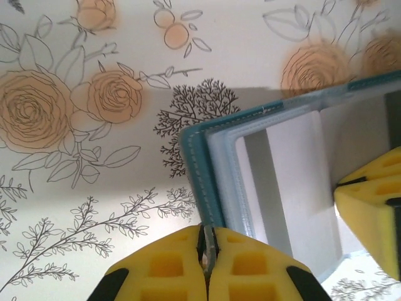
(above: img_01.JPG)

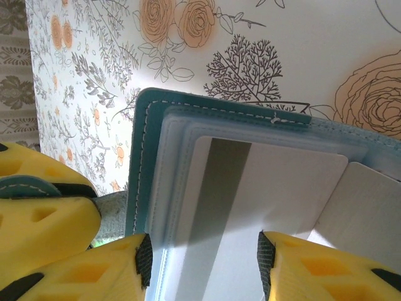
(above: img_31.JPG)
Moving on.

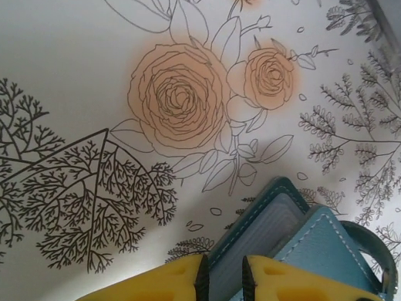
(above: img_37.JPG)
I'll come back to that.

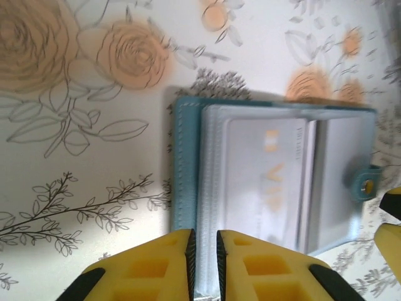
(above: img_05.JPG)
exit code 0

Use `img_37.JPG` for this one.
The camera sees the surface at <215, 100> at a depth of 11.7 centimetres.
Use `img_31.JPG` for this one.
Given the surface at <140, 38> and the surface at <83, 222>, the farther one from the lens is the surface at <140, 38>.
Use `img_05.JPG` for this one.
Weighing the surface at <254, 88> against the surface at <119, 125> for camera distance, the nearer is the surface at <119, 125>.
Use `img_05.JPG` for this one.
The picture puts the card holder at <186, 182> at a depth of 11.4 centimetres.
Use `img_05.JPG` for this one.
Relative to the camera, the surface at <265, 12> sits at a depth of 12.6 centimetres.
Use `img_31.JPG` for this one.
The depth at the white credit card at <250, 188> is 8.6 centimetres.
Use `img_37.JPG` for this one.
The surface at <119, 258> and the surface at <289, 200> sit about 7.0 centimetres from each other.
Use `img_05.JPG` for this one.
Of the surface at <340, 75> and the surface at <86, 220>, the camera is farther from the surface at <340, 75>.
